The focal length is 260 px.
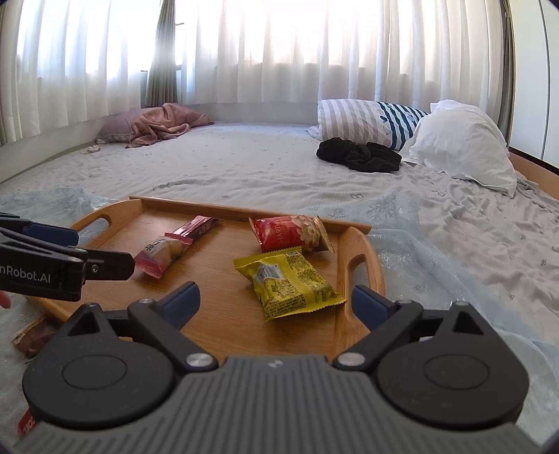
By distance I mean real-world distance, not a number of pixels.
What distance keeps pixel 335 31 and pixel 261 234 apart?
1.55 m

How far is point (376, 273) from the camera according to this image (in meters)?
0.21

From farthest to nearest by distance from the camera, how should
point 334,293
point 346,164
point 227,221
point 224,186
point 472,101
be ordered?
point 472,101 → point 346,164 → point 224,186 → point 227,221 → point 334,293

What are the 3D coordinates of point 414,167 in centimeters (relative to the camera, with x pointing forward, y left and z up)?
(75.4, -44.8, 17.8)

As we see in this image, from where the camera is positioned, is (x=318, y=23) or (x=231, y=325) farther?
(x=318, y=23)

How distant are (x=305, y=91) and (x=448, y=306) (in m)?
1.52

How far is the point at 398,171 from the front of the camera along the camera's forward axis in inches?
26.94

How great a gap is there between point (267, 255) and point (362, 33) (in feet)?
5.20

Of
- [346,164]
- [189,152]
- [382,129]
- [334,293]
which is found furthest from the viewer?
[382,129]

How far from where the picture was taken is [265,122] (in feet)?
5.11

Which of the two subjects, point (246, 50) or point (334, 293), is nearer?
point (334, 293)

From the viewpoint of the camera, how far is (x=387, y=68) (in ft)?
4.14

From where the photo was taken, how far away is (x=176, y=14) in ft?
4.20

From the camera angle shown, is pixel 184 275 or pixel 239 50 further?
pixel 239 50

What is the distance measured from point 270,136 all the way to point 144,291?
3.221ft

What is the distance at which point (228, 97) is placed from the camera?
155.6 centimetres

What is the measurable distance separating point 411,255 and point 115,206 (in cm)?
41.1

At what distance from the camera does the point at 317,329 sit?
0.20 m

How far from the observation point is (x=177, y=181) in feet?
1.70

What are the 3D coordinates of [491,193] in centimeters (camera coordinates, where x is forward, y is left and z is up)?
(59.4, -65.8, 8.8)

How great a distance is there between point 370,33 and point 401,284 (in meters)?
1.58

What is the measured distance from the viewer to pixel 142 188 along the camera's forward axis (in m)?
0.49

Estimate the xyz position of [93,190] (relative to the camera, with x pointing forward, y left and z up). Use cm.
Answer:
(48.8, 41.8, 7.2)
